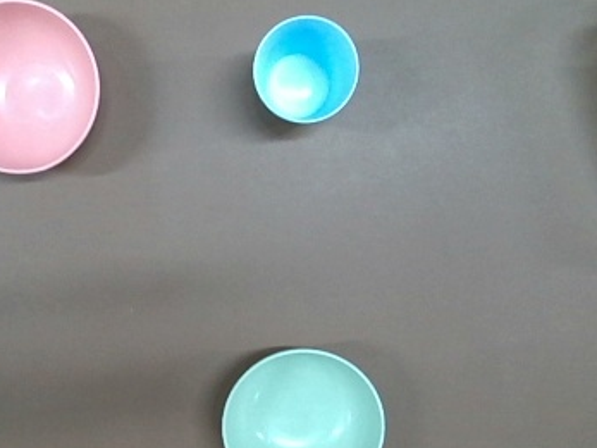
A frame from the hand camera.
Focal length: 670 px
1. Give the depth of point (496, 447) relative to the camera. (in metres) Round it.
I'd estimate 0.61 metres.
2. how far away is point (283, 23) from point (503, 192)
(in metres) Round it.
0.23 metres or so.
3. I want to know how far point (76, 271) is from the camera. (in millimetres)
Approximately 569 millimetres.
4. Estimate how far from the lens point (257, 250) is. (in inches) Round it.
Roughly 23 inches from the viewpoint.
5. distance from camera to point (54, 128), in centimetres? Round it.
Roughly 55 centimetres from the viewpoint.
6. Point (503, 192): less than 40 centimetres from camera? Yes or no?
No.
